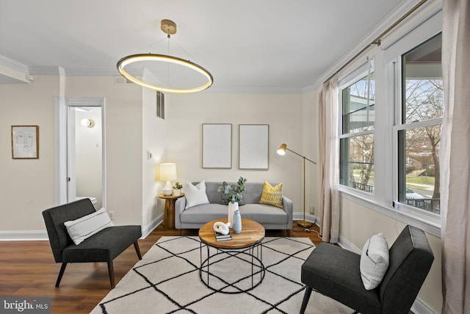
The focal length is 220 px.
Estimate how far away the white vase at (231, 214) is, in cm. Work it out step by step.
Endpoints: (231, 201), (230, 227)
Real size ~ 31.8 cm
Size in pixels = sqrt((231 - 230)**2 + (227 - 201)**2) = 26 px
Depth = focal length * real size / size in pixels = 220 * 31.8 / 26 = 269.1 cm
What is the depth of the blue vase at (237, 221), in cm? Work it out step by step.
Endpoints: (236, 210), (236, 233)
Real size ~ 26.4 cm
Size in pixels = 233 - 210 = 23 px
Depth = focal length * real size / size in pixels = 220 * 26.4 / 23 = 252.5 cm
